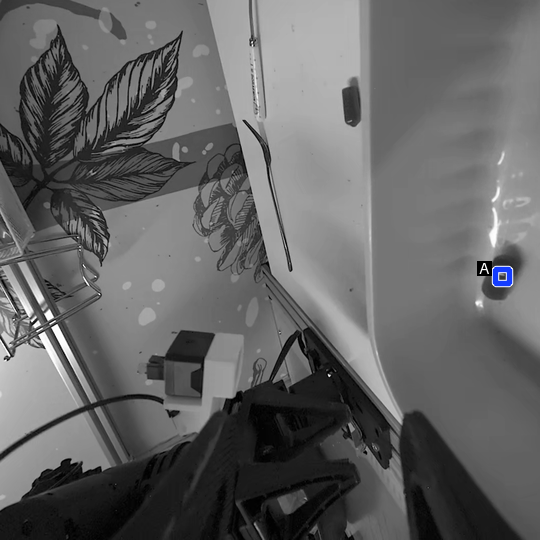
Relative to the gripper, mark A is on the right.
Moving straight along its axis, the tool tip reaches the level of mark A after seven centimetres.
